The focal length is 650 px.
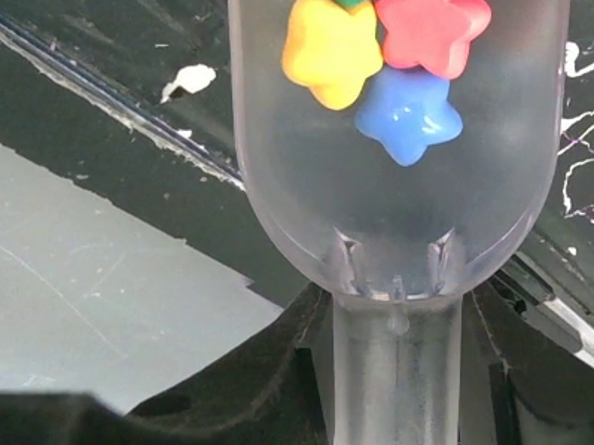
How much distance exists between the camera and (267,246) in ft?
1.155

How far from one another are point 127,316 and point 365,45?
335mm

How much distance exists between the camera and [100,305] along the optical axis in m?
0.400

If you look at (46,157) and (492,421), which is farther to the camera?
(46,157)

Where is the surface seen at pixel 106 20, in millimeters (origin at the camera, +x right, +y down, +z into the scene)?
(-69, -75, 252)

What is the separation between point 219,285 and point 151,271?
0.038 meters

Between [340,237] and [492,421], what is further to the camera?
[340,237]

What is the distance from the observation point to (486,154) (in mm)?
107

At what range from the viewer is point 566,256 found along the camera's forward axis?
36.5cm

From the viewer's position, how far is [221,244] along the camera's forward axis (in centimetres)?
35.3

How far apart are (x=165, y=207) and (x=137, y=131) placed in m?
0.051

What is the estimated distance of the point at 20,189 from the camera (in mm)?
322

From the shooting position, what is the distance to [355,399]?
0.115 metres

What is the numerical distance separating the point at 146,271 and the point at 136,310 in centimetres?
4.2

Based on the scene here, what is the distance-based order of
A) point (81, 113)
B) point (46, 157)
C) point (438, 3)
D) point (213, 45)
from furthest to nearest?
point (46, 157) > point (81, 113) > point (213, 45) > point (438, 3)

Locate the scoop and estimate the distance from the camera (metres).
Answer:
[402, 194], 0.109 metres

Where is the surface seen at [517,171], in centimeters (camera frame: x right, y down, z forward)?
(3.9, -0.9, 11.0)

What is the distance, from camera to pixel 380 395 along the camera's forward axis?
113 mm
